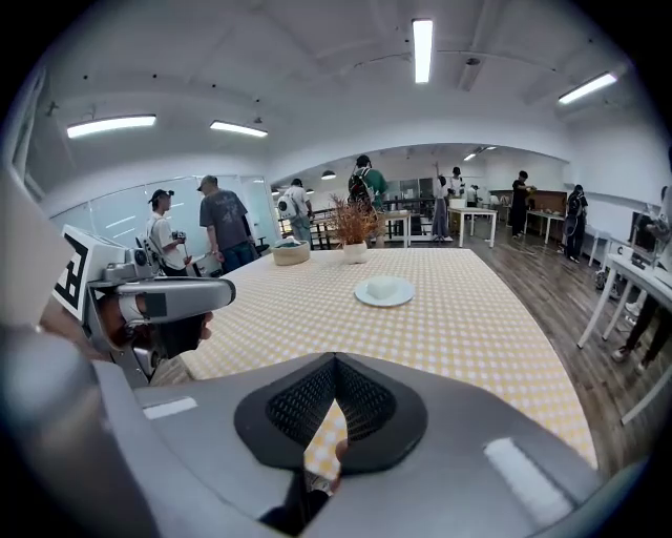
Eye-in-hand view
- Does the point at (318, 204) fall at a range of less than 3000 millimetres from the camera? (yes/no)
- No.
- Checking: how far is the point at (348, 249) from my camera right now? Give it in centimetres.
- 60.7 centimetres.
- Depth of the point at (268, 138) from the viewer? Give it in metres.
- 3.222 metres.
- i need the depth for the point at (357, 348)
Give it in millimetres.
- 250 millimetres.
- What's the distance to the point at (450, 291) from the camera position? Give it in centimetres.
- 34.6 centimetres.
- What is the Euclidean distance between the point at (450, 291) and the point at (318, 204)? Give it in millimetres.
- 6081 millimetres.
